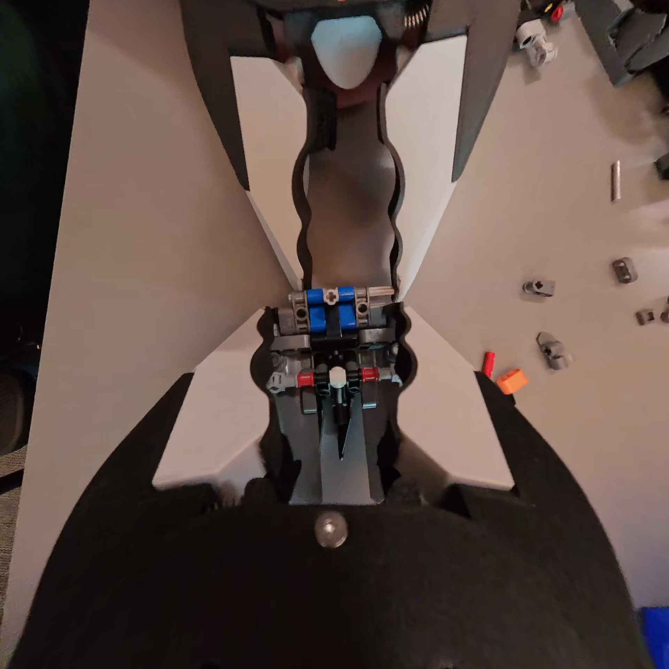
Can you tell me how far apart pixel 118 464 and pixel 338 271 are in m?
0.14

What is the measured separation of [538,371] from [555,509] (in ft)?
0.44

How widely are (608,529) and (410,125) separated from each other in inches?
9.29

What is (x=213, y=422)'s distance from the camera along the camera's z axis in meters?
0.07

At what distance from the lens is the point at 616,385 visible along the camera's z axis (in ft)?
0.55

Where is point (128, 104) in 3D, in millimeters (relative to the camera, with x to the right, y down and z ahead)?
(-125, -140, 171)

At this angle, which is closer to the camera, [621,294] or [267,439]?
[267,439]

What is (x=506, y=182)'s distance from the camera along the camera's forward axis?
172mm

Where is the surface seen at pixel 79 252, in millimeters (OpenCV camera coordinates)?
(-150, -49, 166)

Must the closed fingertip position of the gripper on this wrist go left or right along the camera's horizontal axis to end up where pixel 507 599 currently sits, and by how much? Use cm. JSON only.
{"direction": "right", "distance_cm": 2.5}

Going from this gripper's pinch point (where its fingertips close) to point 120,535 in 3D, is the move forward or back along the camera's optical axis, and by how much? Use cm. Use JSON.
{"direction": "back", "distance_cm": 10.1}

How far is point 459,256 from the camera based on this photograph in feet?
0.56

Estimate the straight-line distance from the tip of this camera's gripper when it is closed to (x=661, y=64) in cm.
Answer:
24.9

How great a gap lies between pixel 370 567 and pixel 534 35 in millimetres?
268

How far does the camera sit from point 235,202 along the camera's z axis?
0.17 meters

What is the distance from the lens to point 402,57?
97mm

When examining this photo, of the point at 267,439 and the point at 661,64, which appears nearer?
the point at 267,439

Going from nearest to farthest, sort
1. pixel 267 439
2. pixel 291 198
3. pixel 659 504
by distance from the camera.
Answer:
pixel 267 439
pixel 291 198
pixel 659 504

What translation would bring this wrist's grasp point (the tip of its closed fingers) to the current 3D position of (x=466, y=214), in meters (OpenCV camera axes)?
(0.080, -0.058, 0.019)

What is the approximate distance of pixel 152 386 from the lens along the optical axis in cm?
16.3

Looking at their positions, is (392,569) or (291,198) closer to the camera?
(392,569)

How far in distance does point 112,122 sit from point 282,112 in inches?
5.73

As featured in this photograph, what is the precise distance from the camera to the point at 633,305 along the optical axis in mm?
169

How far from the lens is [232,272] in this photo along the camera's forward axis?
0.550ft

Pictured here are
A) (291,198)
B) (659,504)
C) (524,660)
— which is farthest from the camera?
(659,504)

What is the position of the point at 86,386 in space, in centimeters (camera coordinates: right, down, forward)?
(-14.3, 3.0, 16.2)

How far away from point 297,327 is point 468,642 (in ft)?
0.41
